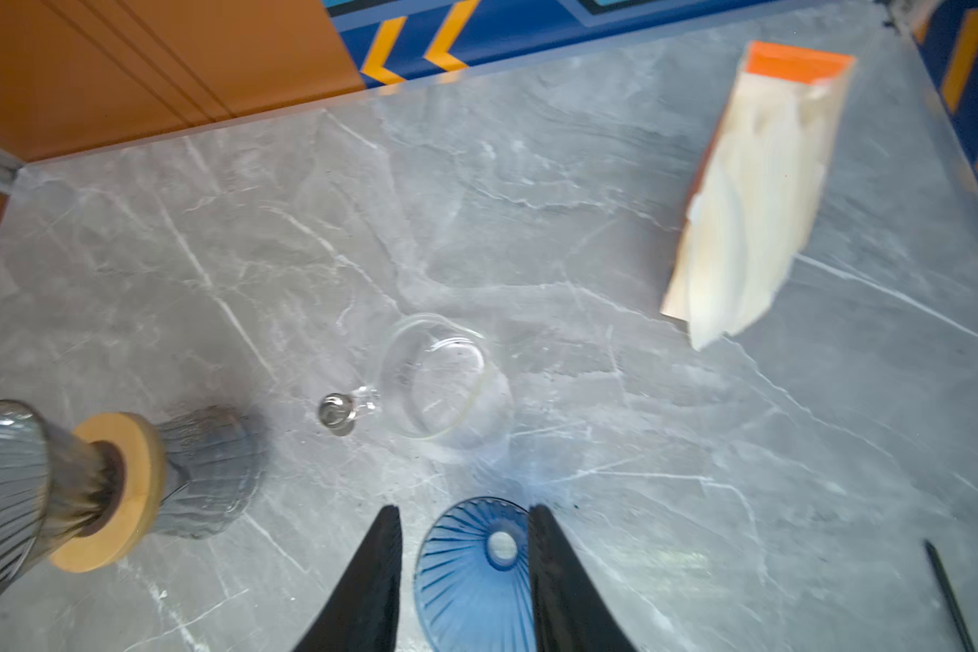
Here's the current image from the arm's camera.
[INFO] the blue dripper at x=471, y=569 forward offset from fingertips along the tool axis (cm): 10.2
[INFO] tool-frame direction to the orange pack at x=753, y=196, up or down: up
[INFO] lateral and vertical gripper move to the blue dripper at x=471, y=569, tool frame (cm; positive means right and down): [0.2, 19.3]
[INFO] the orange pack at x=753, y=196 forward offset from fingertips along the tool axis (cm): 16.8
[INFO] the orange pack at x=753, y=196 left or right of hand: right
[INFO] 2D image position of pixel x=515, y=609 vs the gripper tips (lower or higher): lower
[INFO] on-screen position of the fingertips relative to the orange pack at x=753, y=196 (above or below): below
